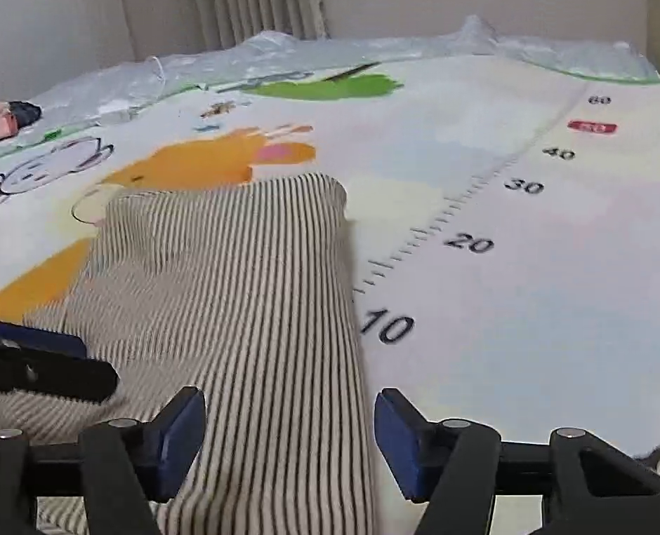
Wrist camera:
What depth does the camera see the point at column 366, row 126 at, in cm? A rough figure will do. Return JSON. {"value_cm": 56}
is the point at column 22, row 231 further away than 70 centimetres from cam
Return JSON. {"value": false}
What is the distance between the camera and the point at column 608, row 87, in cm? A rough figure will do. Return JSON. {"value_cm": 60}
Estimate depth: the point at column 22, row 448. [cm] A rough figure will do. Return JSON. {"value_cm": 8}
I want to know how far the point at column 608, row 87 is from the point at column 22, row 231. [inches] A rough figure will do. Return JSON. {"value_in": 29}
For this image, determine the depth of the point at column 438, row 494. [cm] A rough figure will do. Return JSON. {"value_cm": 7}
